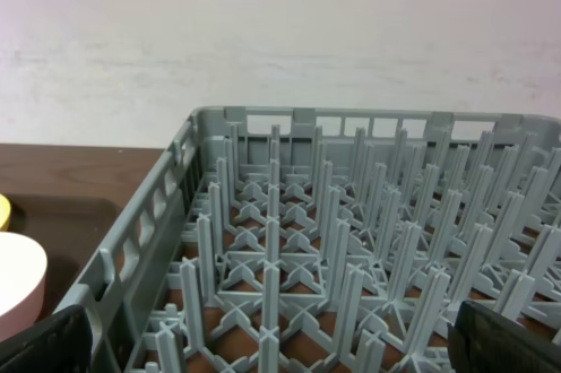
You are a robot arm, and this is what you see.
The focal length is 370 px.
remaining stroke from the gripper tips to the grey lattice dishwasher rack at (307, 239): 10.0 in
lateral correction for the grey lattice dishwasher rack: right
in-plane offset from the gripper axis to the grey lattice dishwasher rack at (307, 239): 1.6 in right, 4.7 in down
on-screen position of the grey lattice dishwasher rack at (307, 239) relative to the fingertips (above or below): above
